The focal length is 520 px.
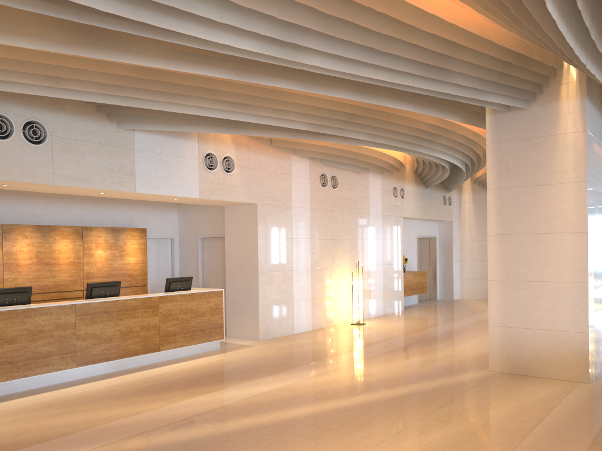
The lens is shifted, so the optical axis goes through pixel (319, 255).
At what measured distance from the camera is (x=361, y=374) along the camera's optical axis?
278 inches

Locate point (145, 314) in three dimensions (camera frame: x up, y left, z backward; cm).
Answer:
(-89, 262, -786)

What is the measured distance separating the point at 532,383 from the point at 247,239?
567 centimetres

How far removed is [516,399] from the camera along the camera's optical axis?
5.81 m

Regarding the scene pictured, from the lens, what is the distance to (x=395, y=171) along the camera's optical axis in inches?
555

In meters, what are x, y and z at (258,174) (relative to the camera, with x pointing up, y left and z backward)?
(1.53, 1.15, -9.84)

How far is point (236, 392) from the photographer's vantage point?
628cm

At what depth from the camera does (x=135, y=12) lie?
13.2ft

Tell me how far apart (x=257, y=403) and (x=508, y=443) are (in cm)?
266

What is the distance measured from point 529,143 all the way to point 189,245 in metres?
7.29

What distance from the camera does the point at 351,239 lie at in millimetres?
12354

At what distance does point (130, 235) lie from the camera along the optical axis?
10.2 meters

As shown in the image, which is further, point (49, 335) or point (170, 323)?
point (170, 323)

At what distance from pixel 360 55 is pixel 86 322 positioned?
16.4 feet

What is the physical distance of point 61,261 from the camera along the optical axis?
9084mm

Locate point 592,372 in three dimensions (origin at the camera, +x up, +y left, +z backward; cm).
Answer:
(-149, -348, -662)

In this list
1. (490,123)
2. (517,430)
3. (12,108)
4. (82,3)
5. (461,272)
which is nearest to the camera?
(82,3)

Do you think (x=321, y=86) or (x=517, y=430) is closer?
(x=517, y=430)

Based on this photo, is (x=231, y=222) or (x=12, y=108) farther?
(x=231, y=222)

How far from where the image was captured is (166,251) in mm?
11405

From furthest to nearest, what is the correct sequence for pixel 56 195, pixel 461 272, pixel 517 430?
pixel 461 272
pixel 56 195
pixel 517 430

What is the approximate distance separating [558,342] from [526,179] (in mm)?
2141

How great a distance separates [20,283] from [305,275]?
522 cm
